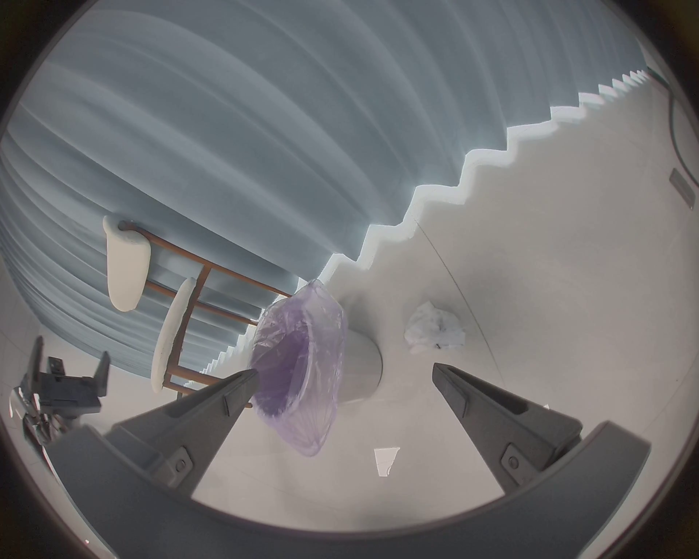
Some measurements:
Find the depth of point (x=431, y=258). 46.0 centimeters
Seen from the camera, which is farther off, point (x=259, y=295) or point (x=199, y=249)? point (x=259, y=295)
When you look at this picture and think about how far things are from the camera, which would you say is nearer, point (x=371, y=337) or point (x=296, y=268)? point (x=371, y=337)
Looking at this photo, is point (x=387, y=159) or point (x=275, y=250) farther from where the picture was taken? point (x=275, y=250)
